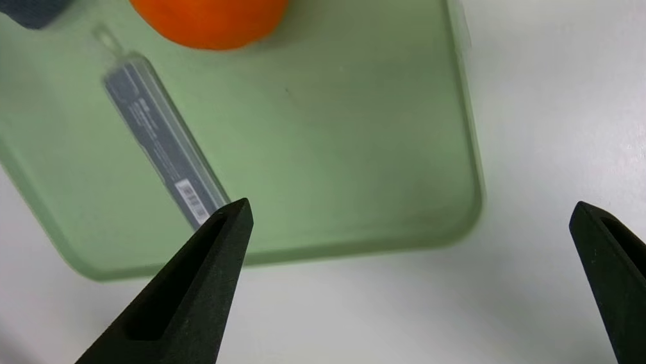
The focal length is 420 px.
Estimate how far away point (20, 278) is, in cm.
44.0
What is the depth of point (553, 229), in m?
0.255
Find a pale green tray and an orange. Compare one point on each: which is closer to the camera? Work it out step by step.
Pale green tray: pixel (323, 111), depth: about 25.7 cm
Orange: pixel (212, 24), depth: about 18.6 cm
Depths: 18.6 < 25.7
Closer: orange
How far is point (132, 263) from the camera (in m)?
0.374
